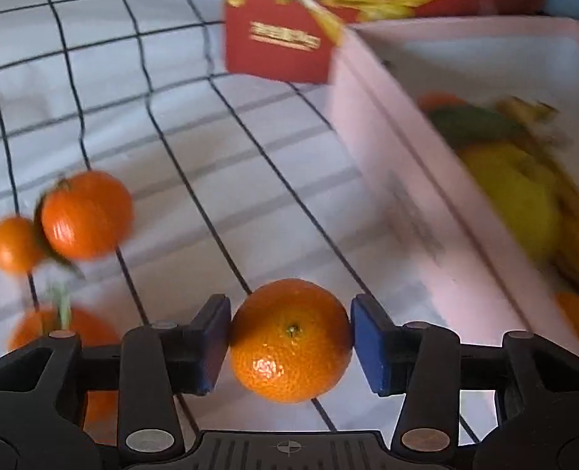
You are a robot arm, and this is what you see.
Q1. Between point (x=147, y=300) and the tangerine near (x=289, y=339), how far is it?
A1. They're about 97 millimetres apart.

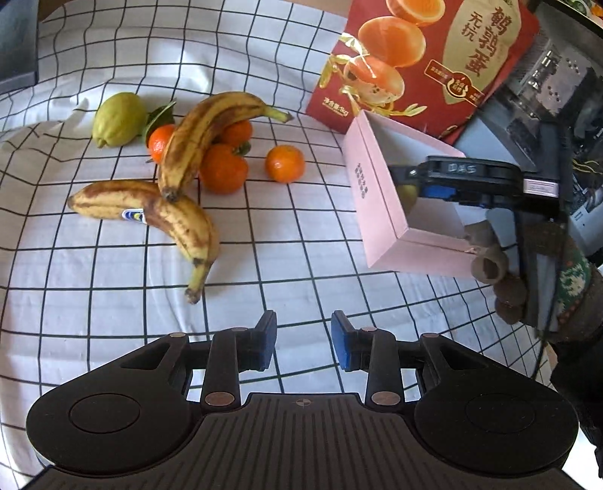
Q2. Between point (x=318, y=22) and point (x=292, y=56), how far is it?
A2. They're about 70 millimetres apart.

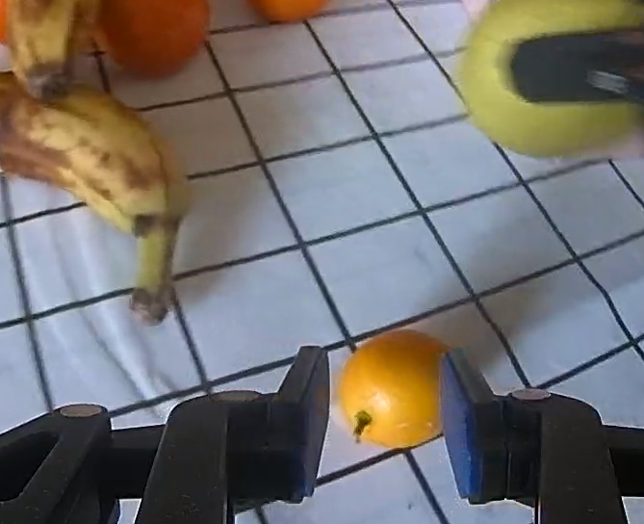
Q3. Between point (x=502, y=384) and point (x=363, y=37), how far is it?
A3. They're about 173 millimetres apart.

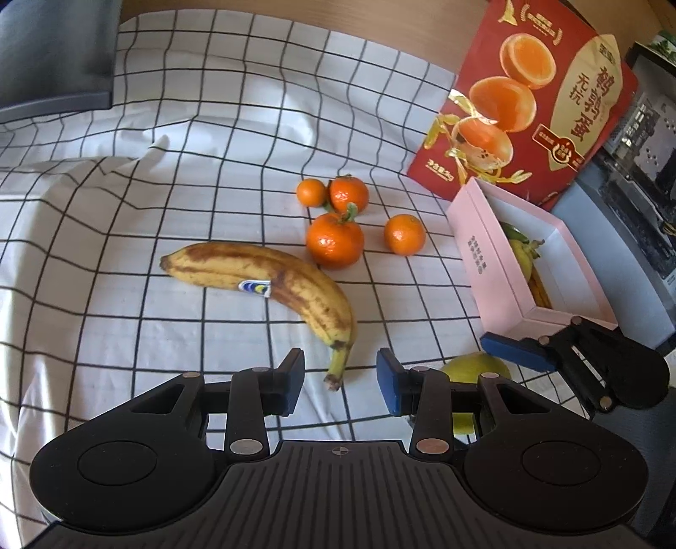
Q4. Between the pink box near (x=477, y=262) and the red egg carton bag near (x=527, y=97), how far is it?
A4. They're about 225 millimetres apart.

